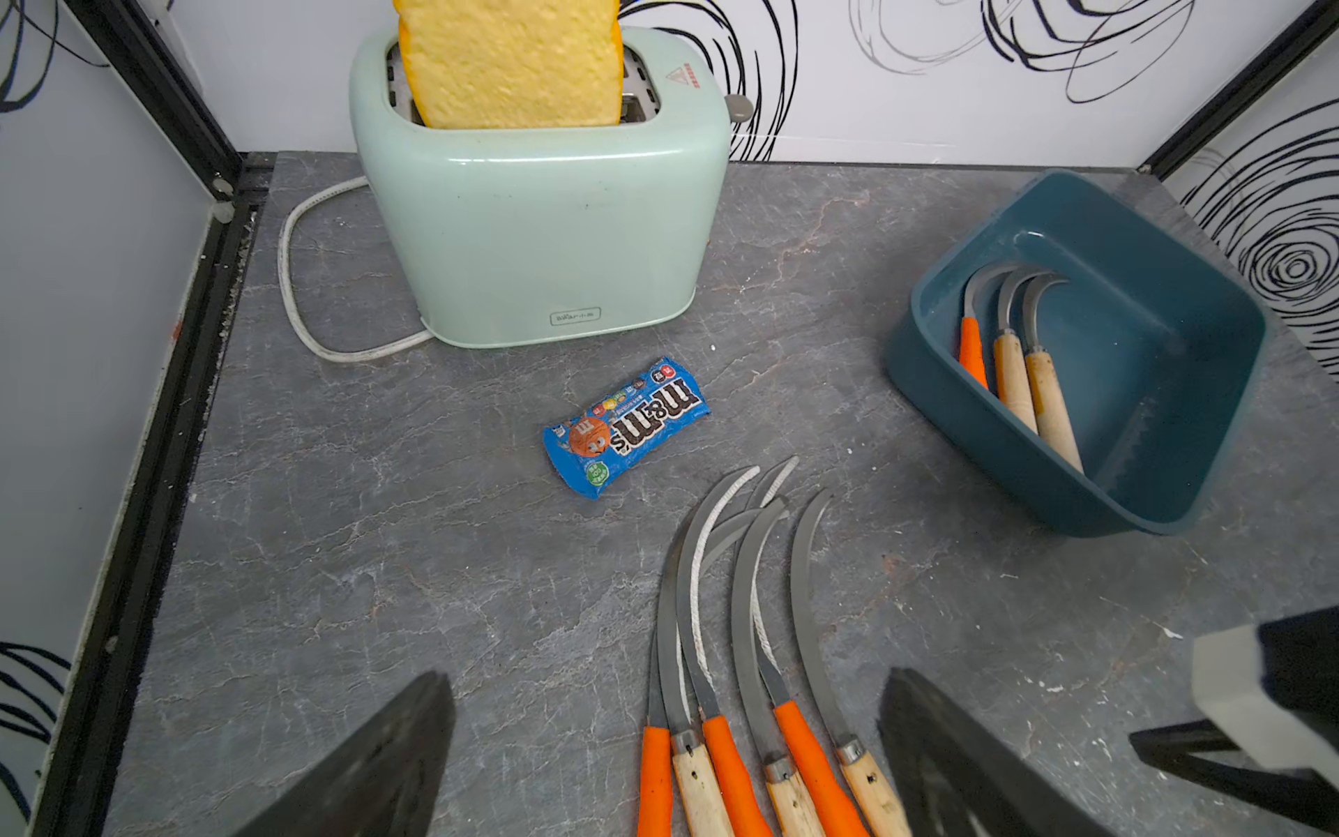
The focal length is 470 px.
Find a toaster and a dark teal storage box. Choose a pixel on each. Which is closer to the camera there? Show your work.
Toaster: pixel (551, 228), depth: about 28.4 cm
Dark teal storage box: pixel (1151, 329), depth: about 50.5 cm
Compare the depths: 28.4 < 50.5
Answer: toaster
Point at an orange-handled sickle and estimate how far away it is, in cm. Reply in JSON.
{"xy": [820, 780], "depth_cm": 27.4}
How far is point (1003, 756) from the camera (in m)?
0.067
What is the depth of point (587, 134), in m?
0.260
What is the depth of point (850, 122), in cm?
56.4
